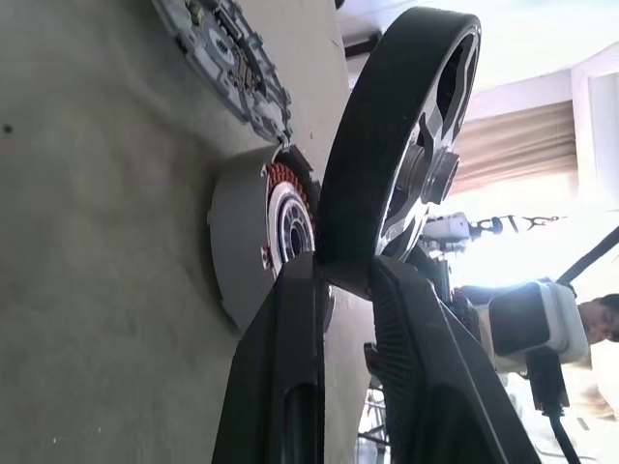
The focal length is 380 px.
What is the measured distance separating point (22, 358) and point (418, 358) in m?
0.082

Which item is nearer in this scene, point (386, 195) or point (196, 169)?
point (386, 195)

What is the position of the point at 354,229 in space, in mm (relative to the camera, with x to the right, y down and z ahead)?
(10, -2, 89)

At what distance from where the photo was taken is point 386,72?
8.6 cm

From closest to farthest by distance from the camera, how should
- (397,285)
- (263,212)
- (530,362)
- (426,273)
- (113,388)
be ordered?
(397,285)
(113,388)
(263,212)
(530,362)
(426,273)

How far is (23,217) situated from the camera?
8.7 cm

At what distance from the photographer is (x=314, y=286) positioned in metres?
0.081

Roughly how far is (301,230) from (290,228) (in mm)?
15

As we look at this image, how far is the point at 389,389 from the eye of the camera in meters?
0.068

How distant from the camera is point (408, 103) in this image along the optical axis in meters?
0.084

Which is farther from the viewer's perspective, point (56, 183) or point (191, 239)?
point (191, 239)

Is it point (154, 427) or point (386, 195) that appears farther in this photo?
point (154, 427)

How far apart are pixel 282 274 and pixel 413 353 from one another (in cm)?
3.4

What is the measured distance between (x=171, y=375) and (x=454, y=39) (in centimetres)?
12.6

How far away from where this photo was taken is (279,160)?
18.9cm

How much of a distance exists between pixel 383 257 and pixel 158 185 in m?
0.084

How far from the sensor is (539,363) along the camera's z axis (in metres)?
0.217

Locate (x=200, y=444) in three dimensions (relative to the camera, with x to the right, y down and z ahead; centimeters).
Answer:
(-3.8, 7.3, 13.5)

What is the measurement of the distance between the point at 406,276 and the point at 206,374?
9.5cm

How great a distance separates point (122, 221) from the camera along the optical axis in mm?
115

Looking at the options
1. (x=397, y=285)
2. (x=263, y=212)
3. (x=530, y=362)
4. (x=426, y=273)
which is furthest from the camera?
(x=426, y=273)

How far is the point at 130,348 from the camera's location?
11.0cm

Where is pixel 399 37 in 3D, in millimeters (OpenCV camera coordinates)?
(21, -47, 89)
